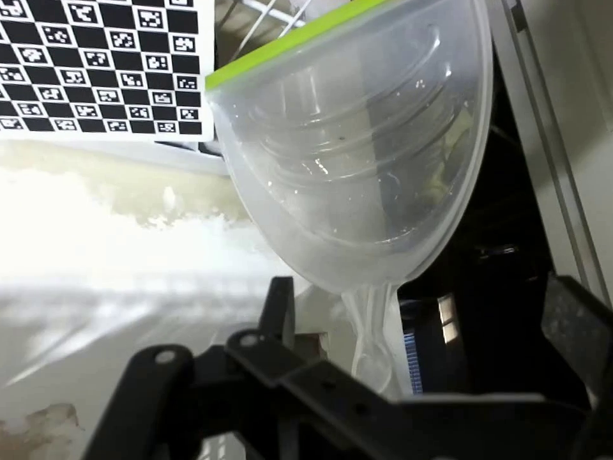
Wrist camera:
Query: Tell me how far into the scene the spot at pixel <165, 374> sits, measured from the camera. In millimetres, please.
Result: Roughly 102mm
Query: closest to cam between the spot at pixel <37, 142> and the dust pan at <355, 146>?
Result: The dust pan at <355, 146>
Query: Please give distance of the spot at pixel <37, 142> from the dust pan at <355, 146>. In millimetres, please.
Result: Roughly 375mm
Query: Estimate the camera's range to the spot at pixel <583, 244>. In millimetres, please.
Result: Roughly 1266mm
Query: Can you tell me whether the spot at pixel <164, 393> or the spot at pixel <0, 256> is closer to the camera?
Result: The spot at pixel <164, 393>
Query: What's the depth of the spot at pixel <131, 232> in this frame? In millimetres, please.
Result: Roughly 551mm
Query: How far are the spot at pixel <0, 256> and the spot at pixel <131, 232> from each other? In millimetres, please.
Result: Roughly 126mm
